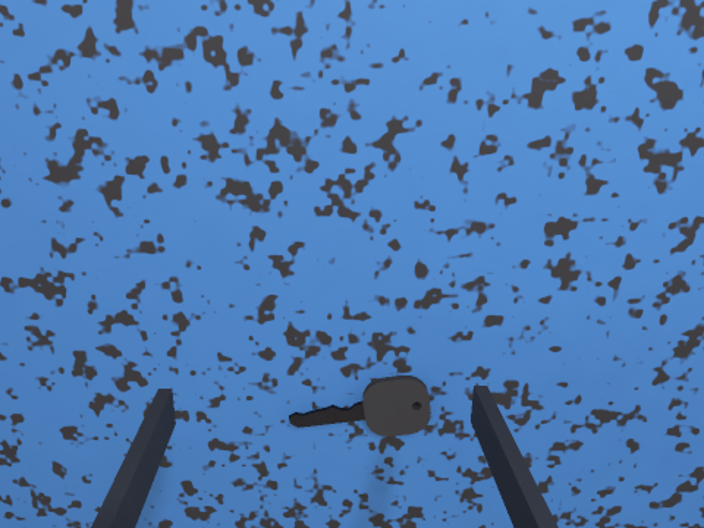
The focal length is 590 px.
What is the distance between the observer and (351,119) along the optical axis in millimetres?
208

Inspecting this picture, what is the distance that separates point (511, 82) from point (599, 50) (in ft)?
0.098

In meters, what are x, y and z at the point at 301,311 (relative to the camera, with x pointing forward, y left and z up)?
(0.235, 0.020, -0.019)

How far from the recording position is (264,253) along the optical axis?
0.739 ft

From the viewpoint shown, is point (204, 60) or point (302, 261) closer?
point (204, 60)

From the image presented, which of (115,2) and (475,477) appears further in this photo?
(475,477)

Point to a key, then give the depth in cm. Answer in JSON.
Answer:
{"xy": [379, 408], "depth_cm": 24.8}

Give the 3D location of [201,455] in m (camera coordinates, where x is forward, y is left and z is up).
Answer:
(0.259, 0.066, -0.084)

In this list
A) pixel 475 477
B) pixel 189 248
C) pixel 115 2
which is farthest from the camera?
pixel 475 477

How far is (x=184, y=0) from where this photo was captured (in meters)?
0.192

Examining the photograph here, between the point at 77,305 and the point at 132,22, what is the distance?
11.0cm

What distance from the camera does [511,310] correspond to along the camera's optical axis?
0.237 meters

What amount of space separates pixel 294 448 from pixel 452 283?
0.101 metres

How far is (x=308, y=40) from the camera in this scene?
0.198 m

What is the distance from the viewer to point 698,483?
27.1 cm

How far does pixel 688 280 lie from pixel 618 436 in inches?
2.91

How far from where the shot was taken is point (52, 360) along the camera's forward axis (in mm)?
240

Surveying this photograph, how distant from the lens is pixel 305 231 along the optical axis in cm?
22.2
